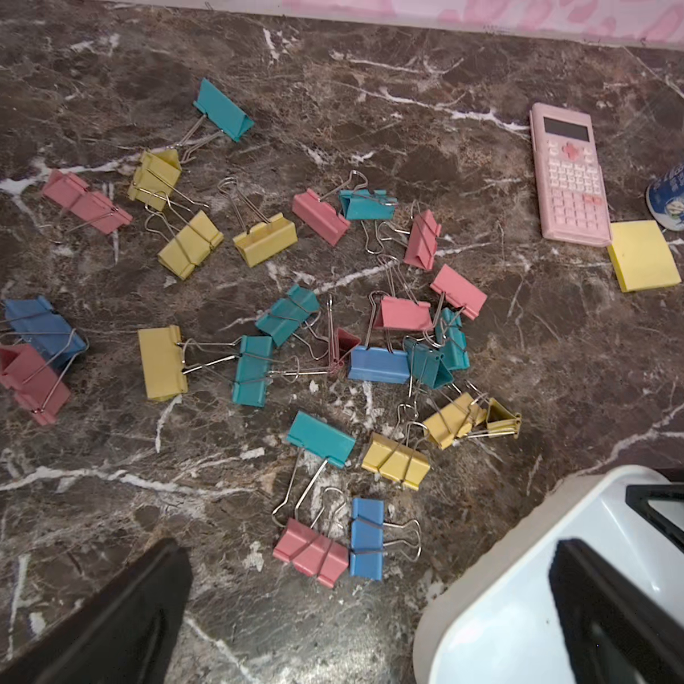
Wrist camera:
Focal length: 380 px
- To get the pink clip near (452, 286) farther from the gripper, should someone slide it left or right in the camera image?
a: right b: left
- a
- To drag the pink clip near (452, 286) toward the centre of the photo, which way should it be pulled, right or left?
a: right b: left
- b
